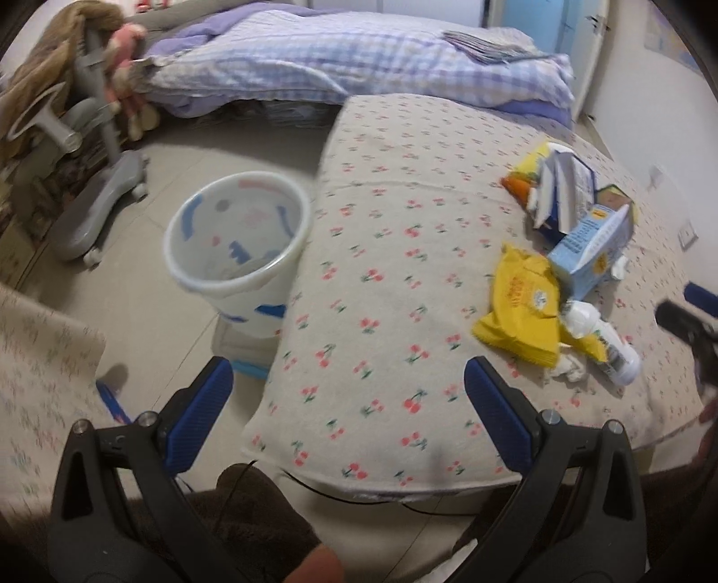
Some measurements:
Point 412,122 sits 0.380m from the camera.
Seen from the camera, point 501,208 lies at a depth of 0.279m.
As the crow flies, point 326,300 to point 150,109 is 1.528m.
